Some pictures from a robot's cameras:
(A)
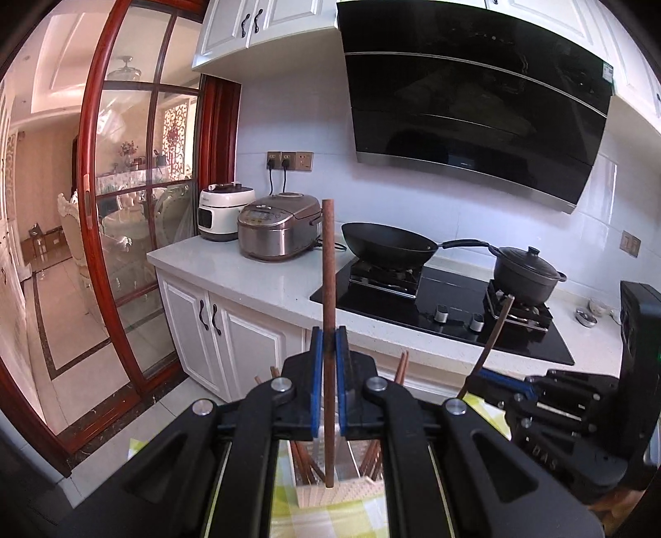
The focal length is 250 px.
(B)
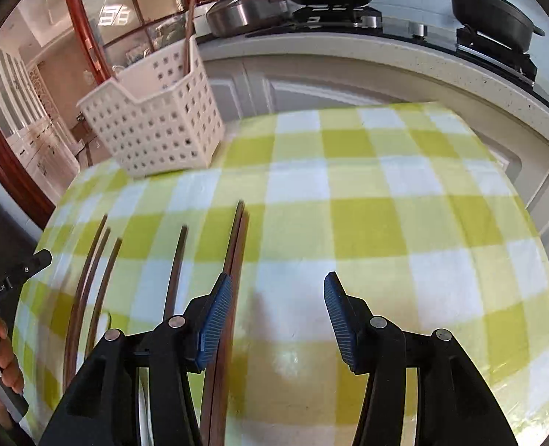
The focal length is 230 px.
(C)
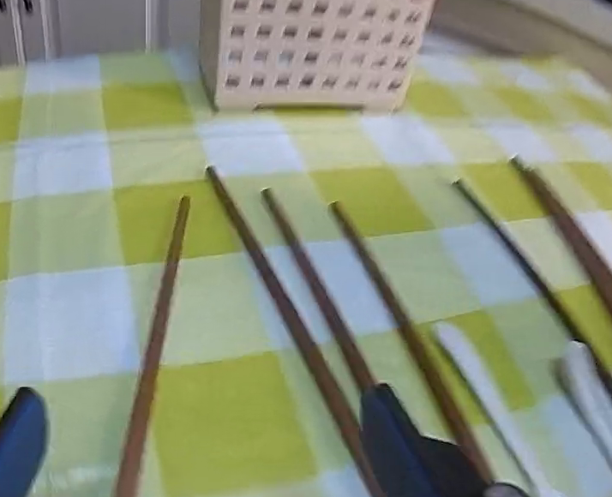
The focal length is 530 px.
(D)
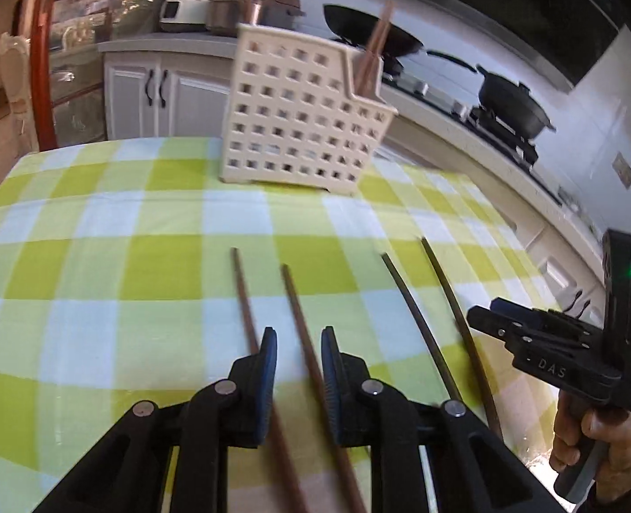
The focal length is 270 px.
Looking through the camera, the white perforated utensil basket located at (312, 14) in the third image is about 30.9 centimeters away.
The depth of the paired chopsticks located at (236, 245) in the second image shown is 18.2 centimeters.
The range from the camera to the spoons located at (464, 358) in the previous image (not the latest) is 23.1 centimeters.
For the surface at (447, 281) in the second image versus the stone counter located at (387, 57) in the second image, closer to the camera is the surface at (447, 281) in the second image.
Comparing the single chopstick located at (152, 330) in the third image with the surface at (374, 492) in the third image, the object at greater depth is the single chopstick located at (152, 330) in the third image.
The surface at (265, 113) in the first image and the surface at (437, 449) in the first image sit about 139.8 centimeters from each other.
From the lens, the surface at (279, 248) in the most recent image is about 21.0 centimeters away.
